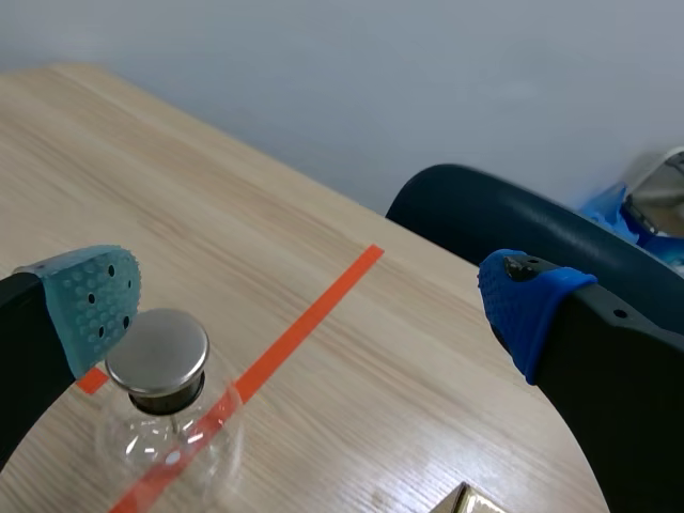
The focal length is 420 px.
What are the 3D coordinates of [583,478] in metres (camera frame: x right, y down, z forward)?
(0.204, 0.195, 0.359)

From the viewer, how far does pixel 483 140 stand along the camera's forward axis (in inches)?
46.64

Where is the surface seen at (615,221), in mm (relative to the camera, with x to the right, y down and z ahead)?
(981, -119, 1524)

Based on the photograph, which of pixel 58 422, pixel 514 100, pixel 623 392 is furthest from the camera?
pixel 514 100

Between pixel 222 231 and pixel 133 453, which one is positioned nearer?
pixel 133 453

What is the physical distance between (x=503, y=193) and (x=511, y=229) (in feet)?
0.167

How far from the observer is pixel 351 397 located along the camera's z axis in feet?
1.222

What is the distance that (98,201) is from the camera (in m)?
0.493

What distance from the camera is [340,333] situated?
0.421m

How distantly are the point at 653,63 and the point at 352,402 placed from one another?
4.803ft

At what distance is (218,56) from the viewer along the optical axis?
2.700 ft

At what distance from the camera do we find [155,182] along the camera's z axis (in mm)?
539

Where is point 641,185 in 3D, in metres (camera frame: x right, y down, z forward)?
(1.047, -0.245, 1.474)

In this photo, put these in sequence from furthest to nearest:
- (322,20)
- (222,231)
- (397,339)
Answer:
1. (322,20)
2. (222,231)
3. (397,339)

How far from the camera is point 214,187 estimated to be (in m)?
0.554

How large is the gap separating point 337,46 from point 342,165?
293 millimetres

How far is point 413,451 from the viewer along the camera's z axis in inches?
13.69

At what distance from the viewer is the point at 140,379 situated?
0.634ft

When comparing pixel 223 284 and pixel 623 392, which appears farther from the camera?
pixel 223 284

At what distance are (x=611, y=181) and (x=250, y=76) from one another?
134.9 centimetres

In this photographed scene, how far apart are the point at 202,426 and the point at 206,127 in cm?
53.9

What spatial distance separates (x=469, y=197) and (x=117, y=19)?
68.0 cm

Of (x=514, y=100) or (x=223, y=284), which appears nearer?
(x=223, y=284)
